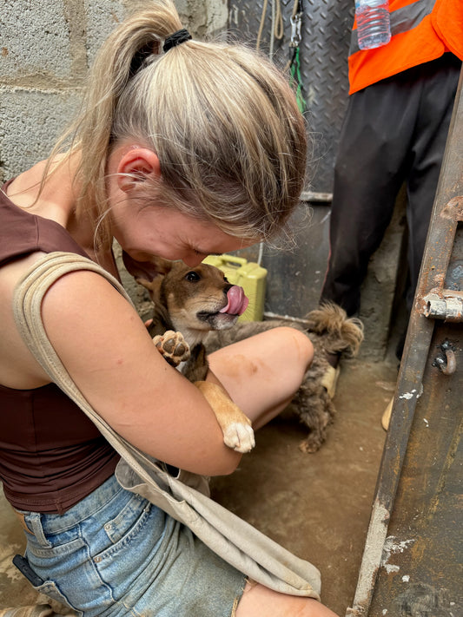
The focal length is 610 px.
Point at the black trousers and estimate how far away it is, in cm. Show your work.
Pixel: (380, 170)
Edge pixels: (341, 305), (446, 53)
Size in the image = sqrt((446 - 341)^2 + (305 - 53)^2) = 273 px
True size: about 74.6 cm
Depth = focal length * true size / size in the image = 610 * 74.6 / 273 = 166.7 cm
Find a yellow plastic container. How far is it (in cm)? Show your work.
Pixel: (245, 281)
Edge pixels: (226, 255), (263, 311)
Size in the image = sqrt((263 - 226)^2 + (311 - 255)^2) = 67 px
True size: about 22.3 cm
Depth = focal length * true size / size in the image = 610 * 22.3 / 67 = 203.0 cm
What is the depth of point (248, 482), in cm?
151.7
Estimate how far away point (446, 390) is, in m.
0.94
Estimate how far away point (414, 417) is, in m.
0.96
